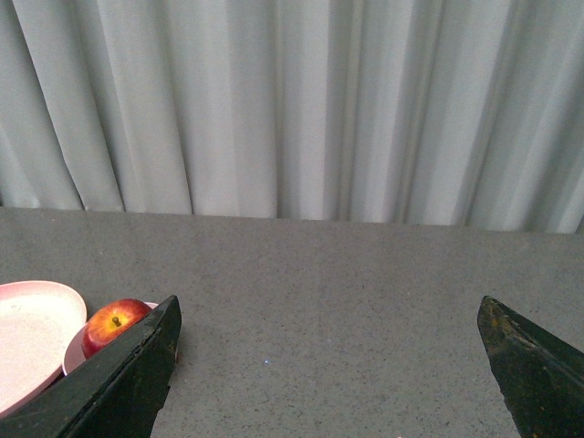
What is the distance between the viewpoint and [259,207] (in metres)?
0.73

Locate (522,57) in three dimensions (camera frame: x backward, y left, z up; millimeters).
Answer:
(-598, -382, 277)

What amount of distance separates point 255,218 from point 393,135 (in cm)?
30.6

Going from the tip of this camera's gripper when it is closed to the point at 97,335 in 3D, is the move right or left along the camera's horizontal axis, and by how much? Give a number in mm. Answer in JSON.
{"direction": "left", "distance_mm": 202}

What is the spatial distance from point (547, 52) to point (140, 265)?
2.440 ft

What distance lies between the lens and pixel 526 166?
654mm

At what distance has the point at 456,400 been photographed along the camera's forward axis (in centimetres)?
38.8

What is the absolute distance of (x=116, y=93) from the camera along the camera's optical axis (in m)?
0.61

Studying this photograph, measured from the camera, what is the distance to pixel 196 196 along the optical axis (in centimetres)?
74.7

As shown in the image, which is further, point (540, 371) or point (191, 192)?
point (191, 192)

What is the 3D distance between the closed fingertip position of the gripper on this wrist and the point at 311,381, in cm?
34.4

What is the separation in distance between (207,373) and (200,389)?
0.02m

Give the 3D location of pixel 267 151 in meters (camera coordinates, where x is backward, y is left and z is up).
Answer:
(-0.676, 0.046, 0.135)

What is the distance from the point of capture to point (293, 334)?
469mm

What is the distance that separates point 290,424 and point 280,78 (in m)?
0.53

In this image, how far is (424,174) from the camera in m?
0.71

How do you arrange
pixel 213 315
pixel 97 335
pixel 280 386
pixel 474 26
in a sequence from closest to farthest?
pixel 97 335 < pixel 280 386 < pixel 213 315 < pixel 474 26

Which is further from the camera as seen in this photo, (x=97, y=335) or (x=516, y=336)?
(x=97, y=335)

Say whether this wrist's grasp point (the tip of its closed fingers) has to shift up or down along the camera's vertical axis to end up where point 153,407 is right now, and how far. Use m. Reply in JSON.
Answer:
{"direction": "down", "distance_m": 0.021}

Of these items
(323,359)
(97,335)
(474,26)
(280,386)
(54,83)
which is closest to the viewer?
(97,335)

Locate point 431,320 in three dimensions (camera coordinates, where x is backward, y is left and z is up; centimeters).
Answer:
(-48.9, -18.7, -13.2)

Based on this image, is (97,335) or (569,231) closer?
(97,335)

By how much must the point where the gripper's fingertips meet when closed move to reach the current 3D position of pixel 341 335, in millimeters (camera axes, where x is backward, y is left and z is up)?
(-366, -55, -121)

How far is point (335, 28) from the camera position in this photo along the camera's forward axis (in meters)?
0.56

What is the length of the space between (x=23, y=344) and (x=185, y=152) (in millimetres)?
402

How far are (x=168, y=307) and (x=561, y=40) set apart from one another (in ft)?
2.33

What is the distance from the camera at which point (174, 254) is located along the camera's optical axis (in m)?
0.63
